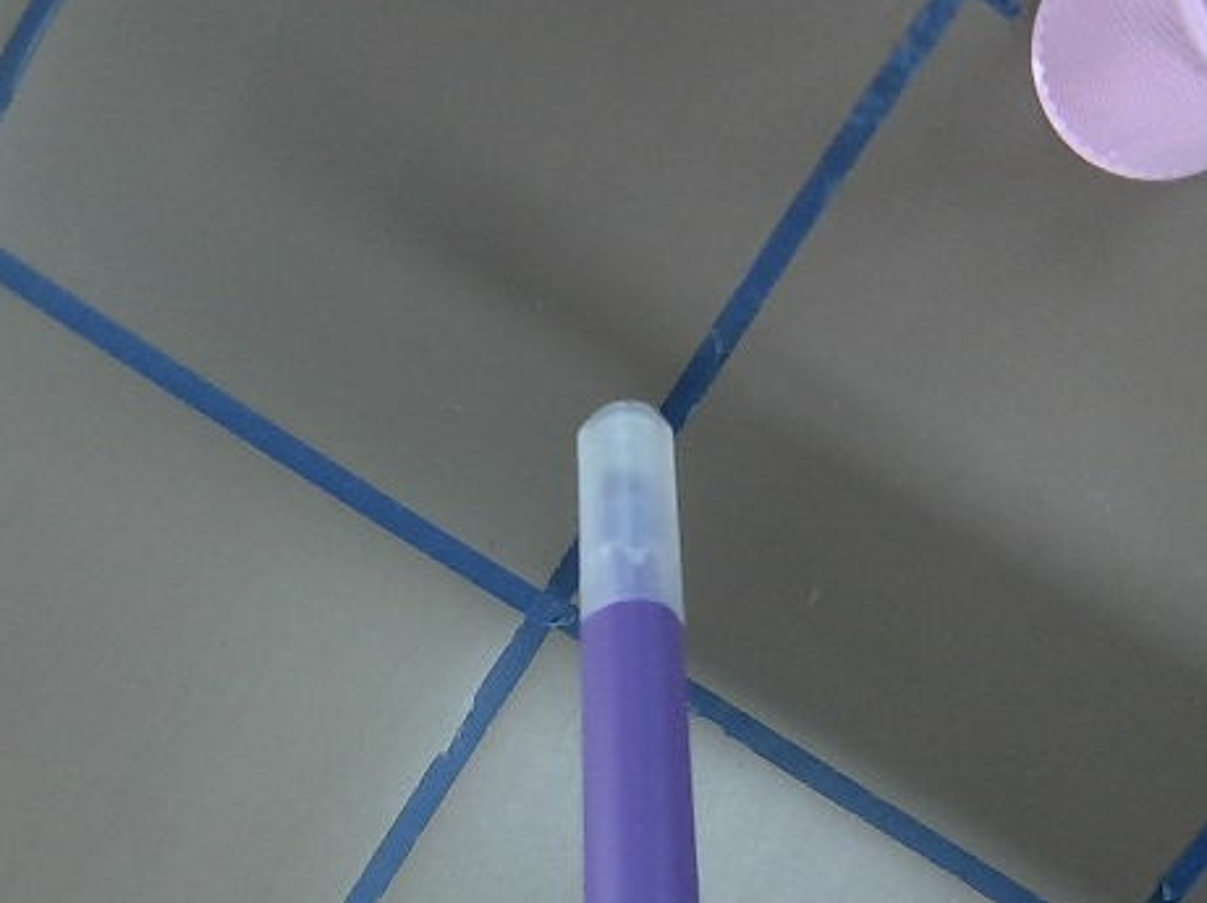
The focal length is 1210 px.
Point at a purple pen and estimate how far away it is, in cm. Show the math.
Position in the image: (640, 825)
Opposite edges: (586, 811), (690, 805)
Span in the image = sqrt((690 - 586)**2 + (811 - 805)**2) = 104 px
Real span ~ 1.4 cm
Distance from the camera = focal length * real span / span in the image = 1210 * 1.4 / 104 = 16.3 cm
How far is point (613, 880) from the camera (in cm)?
15.7
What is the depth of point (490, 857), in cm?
43.8
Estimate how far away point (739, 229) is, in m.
0.378
